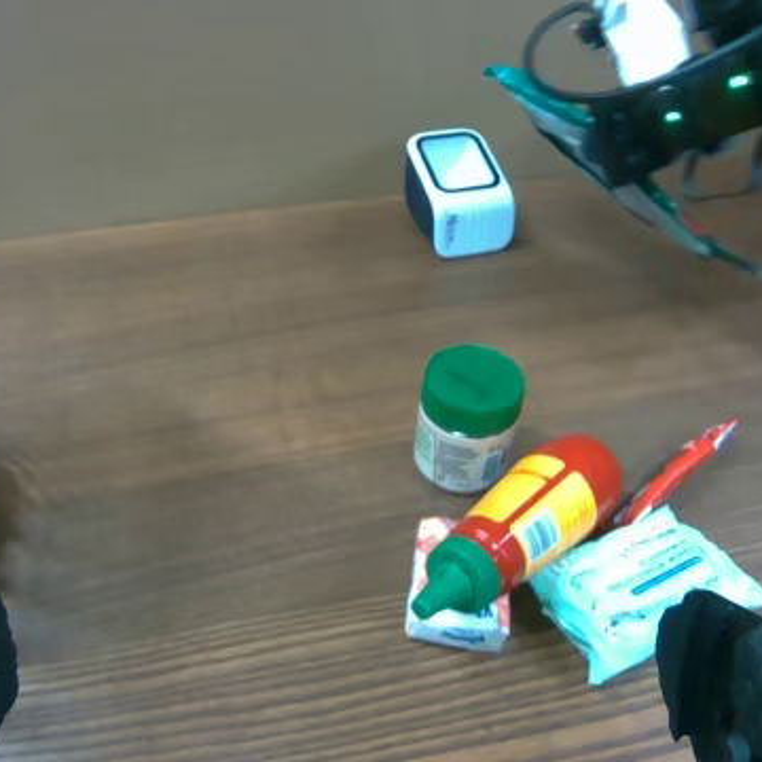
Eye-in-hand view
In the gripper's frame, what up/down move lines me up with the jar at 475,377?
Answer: You'd move 12.1 cm down.
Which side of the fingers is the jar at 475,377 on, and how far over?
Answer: Estimate: 8.3 cm to the right.
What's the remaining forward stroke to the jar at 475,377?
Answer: Still 33.3 cm.
